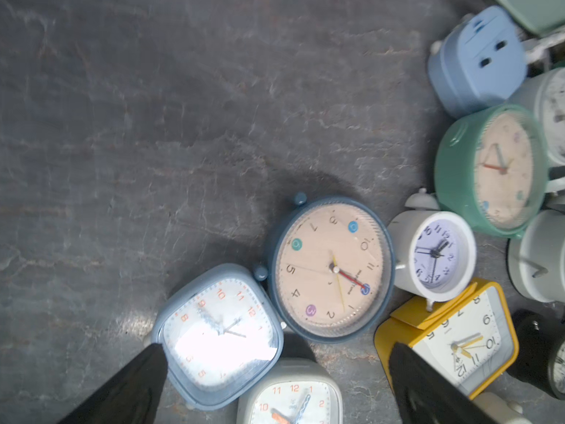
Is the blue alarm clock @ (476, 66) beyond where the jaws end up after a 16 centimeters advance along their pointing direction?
Yes.

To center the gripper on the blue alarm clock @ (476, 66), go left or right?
Right.

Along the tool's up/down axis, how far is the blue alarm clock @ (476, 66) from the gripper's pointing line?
10.2 centimeters up.

